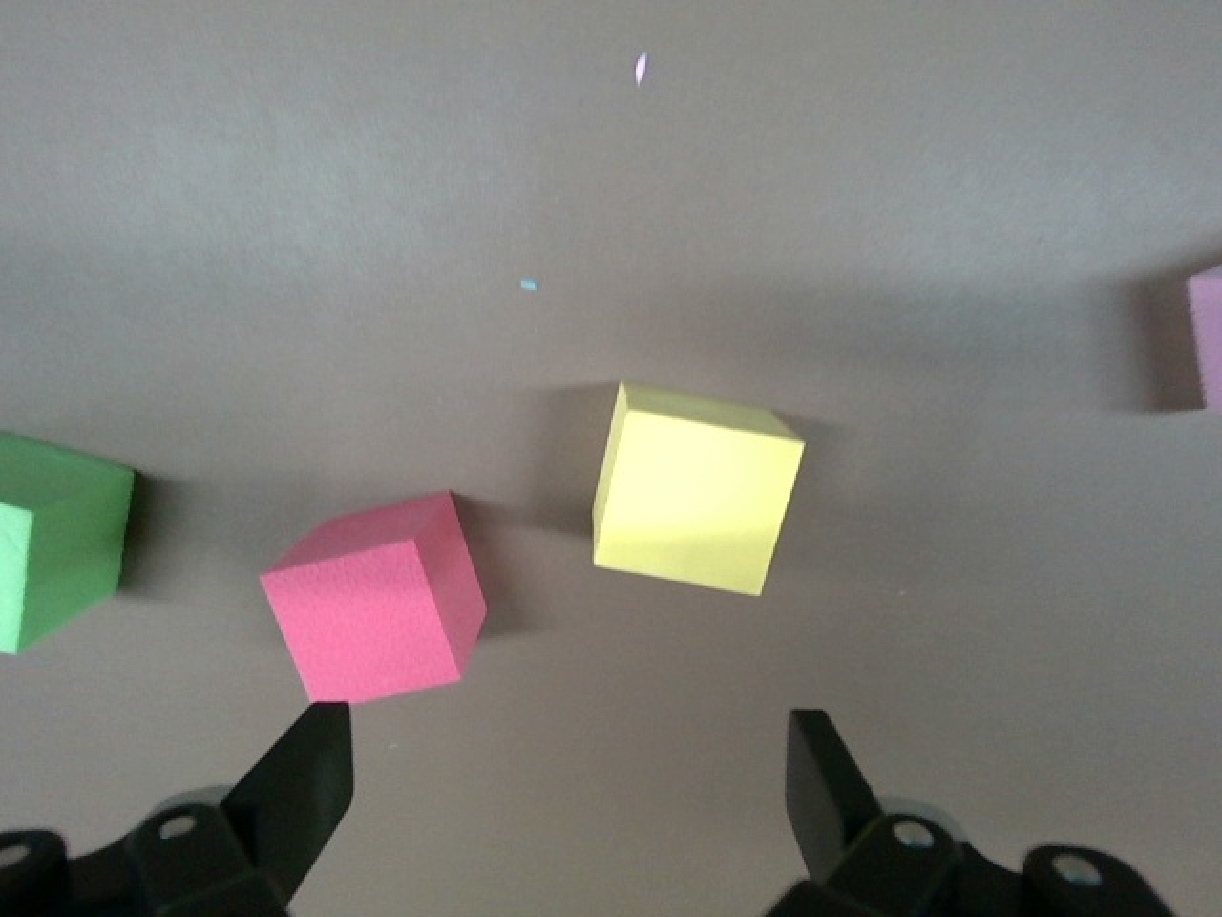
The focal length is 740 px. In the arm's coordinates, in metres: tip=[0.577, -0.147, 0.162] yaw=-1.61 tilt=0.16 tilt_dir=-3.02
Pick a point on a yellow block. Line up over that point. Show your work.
Yellow block: at (697, 469)
Going straight down, the gripper lands at: (583, 515)
Error right in the image ≈ 0.042 m
Error up in the image ≈ 0.036 m
Image right, in the arm's axes = (cos(yaw), sin(yaw)) = (cos(-1.61), sin(-1.61)) = (-0.039, -0.999)
Image up, in the arm's axes = (-sin(yaw), cos(yaw)) = (0.999, -0.039)
Move = error right * image right + error up * image up = 0.042 * (-0.039, -0.999) + 0.036 * (0.999, -0.039) = (0.034, -0.043) m
Target = tip + move = (0.577, -0.147) + (0.034, -0.043) = (0.611, -0.190) m
Distance to move = sqrt(0.034^2 + (-0.043)^2) = 0.055 m
Lined up to begin with (within 0.02 m)? 0.055 >= 0.02, so no
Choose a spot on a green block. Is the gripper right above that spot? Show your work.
Green block: at (65, 501)
Going straight down, the gripper lands at: (583, 515)
Error right in the image ≈ -0.196 m
Error up in the image ≈ 0.023 m
Image right, in the arm's axes = (cos(yaw), sin(yaw)) = (cos(-1.61), sin(-1.61)) = (-0.039, -0.999)
Image up, in the arm's axes = (-sin(yaw), cos(yaw)) = (0.999, -0.039)
Move = error right * image right + error up * image up = -0.196 * (-0.039, -0.999) + 0.023 * (0.999, -0.039) = (0.031, 0.195) m
Target = tip + move = (0.577, -0.147) + (0.031, 0.195) = (0.608, 0.048) m
Distance to move = sqrt(0.031^2 + 0.195^2) = 0.197 m
Lined up (within 0.02 m)? 0.197 >= 0.02, so no
